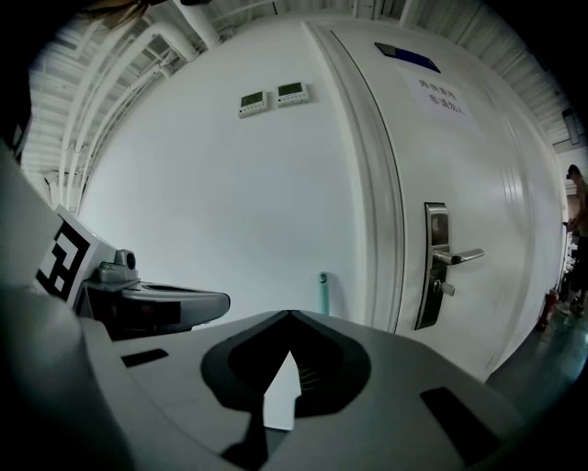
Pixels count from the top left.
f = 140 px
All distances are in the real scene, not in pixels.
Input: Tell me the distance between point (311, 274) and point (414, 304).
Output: Best guess: 29.3 centimeters.
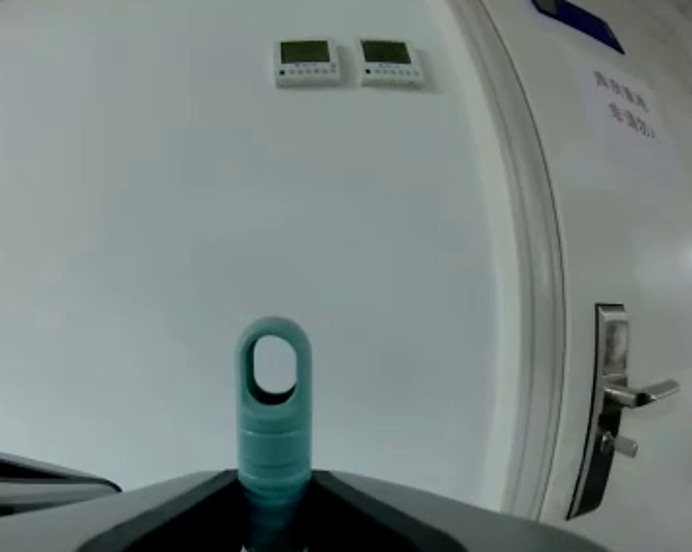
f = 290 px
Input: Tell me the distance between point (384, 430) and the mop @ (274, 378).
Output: Best guess: 14.6 centimeters.
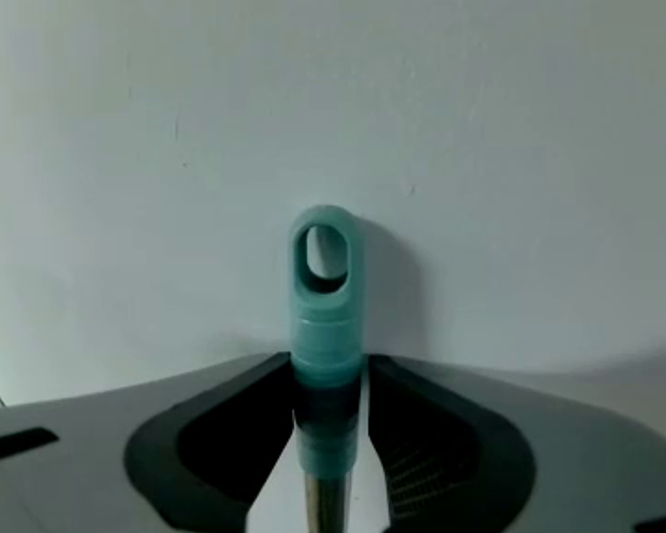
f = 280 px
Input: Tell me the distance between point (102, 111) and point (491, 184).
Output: Best guess: 15.3 centimeters.
